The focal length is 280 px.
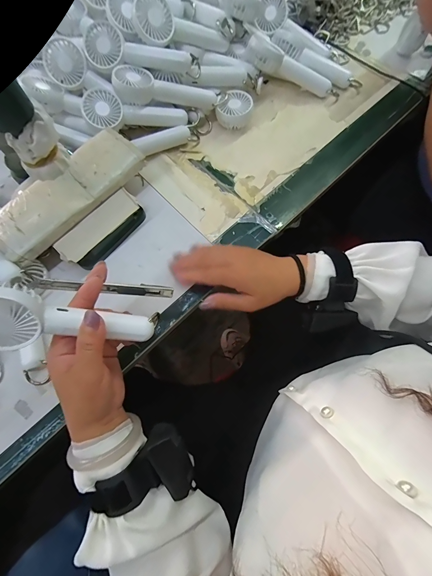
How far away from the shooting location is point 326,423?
0.23m

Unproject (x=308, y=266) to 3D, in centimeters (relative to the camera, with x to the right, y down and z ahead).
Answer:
(11.3, -2.6, 34.0)

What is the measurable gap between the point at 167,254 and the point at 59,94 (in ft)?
0.93

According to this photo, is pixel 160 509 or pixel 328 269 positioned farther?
pixel 328 269

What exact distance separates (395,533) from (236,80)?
0.55 meters

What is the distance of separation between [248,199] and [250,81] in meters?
0.20

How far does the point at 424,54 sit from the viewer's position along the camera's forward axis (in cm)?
49.5

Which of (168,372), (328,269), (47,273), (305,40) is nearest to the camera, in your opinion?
(328,269)

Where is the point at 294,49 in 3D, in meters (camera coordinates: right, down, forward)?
(0.128, -0.389, 0.456)

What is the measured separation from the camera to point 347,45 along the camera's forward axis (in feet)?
1.68

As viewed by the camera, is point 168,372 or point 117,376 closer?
point 117,376

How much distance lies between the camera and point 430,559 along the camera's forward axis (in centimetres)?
14.4

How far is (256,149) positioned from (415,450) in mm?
419

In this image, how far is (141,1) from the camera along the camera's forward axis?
37.6 cm

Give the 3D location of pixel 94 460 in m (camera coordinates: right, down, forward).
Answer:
(-0.111, 0.158, 0.257)

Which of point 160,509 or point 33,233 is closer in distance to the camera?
point 160,509

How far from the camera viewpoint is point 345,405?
0.774ft

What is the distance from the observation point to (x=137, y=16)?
1.243 feet

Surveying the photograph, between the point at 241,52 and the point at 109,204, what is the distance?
1.140 ft

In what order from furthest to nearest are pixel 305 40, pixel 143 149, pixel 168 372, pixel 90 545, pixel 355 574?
1. pixel 168 372
2. pixel 305 40
3. pixel 143 149
4. pixel 90 545
5. pixel 355 574

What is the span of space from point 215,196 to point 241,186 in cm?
4.4

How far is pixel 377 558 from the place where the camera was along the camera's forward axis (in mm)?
156

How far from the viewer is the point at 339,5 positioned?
509 mm
